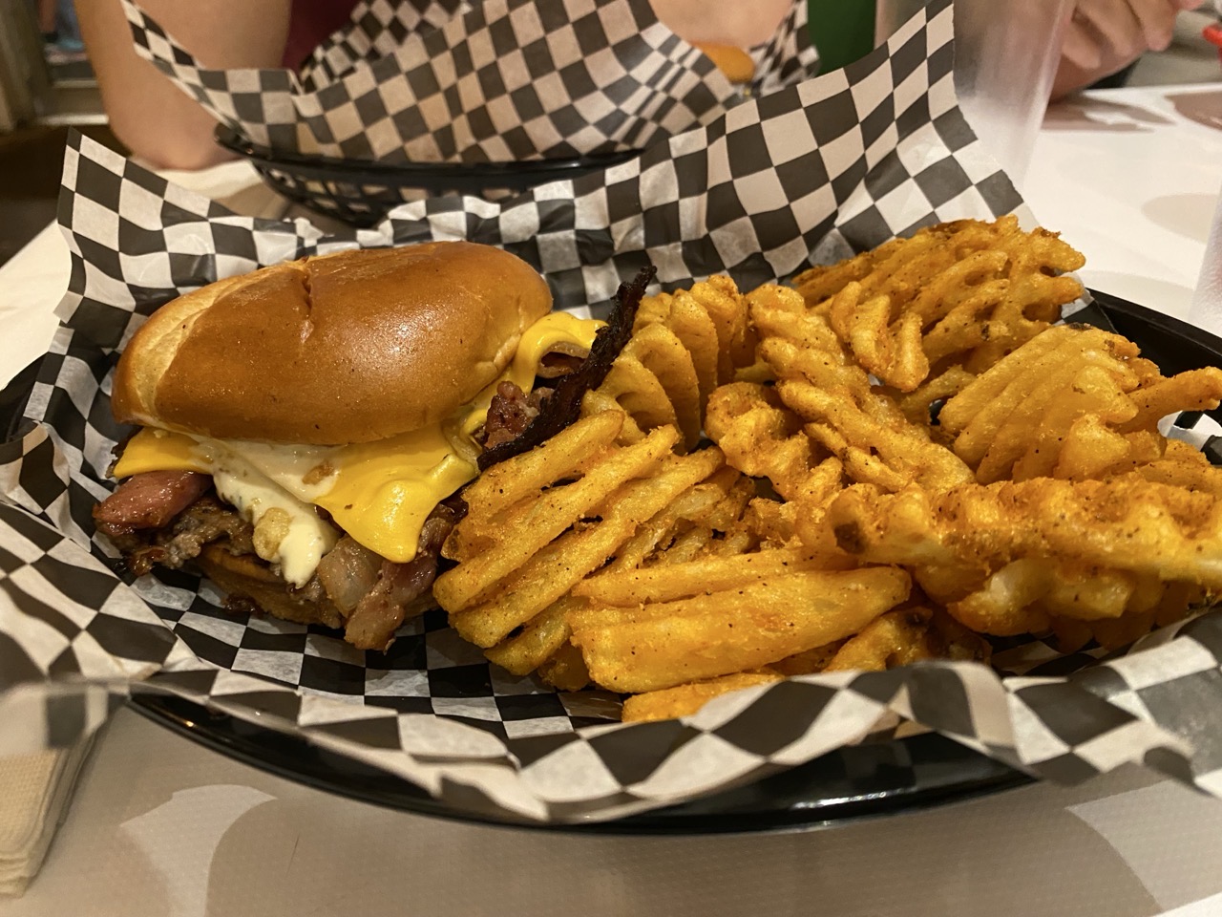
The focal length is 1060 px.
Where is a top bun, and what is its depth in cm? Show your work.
Pixel: (331, 345)
Edge pixels: (115, 389), (548, 301)
Span in pixels = √((548 − 115)² + (389 − 301)²) = 442 px
True span ≈ 10.9 cm
Depth = focal length × true span ÷ span in pixels = 1060 × 10.9 ÷ 442 = 26.1 cm
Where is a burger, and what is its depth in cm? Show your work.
Pixel: (327, 426)
Edge pixels: (118, 546), (548, 297)
Span in pixels = √((548 − 118)² + (546 − 297)²) = 497 px
True span ≈ 12.3 cm
Depth = focal length × true span ÷ span in pixels = 1060 × 12.3 ÷ 497 = 26.2 cm
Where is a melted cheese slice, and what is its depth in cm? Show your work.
Pixel: (348, 474)
Edge pixels: (117, 477), (590, 345)
Span in pixels = √((590 − 117)² + (477 − 345)²) = 491 px
True span ≈ 12.3 cm
Depth = focal length × true span ÷ span in pixels = 1060 × 12.3 ÷ 491 = 26.6 cm
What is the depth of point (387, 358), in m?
0.255
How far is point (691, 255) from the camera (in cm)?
34.9
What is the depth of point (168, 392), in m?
0.259
